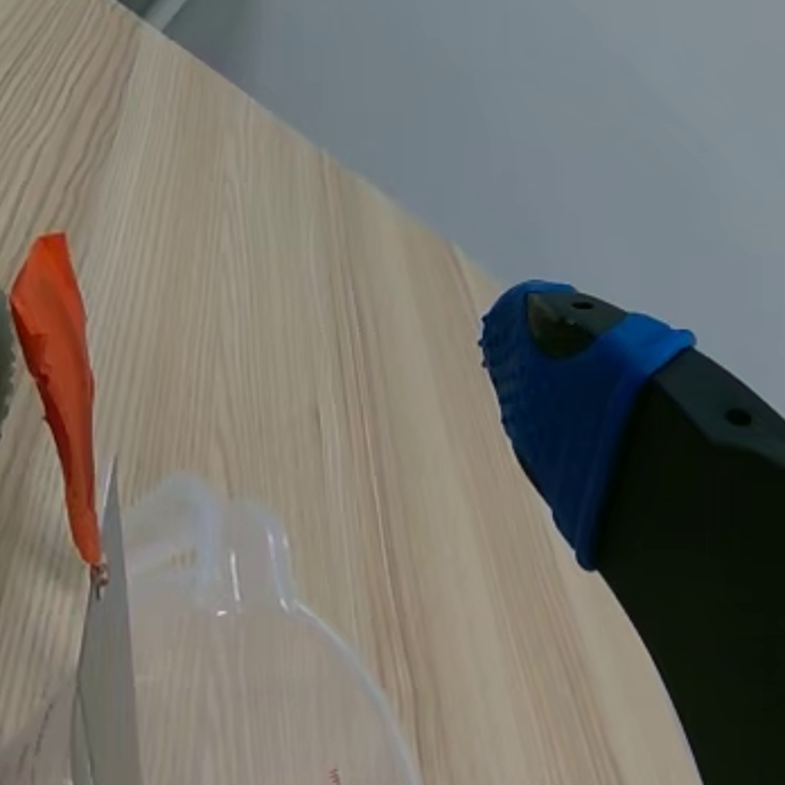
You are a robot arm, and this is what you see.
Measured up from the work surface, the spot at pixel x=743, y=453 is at two hundred nineteen millimetres.
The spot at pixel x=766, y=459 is two hundred twenty-one millimetres above the work surface.
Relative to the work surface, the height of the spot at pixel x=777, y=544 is two hundred seventeen millimetres.
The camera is two hundred thirty-nine millimetres above the work surface.
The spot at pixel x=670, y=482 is two hundred nine millimetres above the work surface.
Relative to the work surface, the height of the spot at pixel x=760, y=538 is two hundred sixteen millimetres.
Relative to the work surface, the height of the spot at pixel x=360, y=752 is eighty-five millimetres.
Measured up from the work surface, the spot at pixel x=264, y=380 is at zero millimetres.
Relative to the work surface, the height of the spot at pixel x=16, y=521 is zero millimetres.
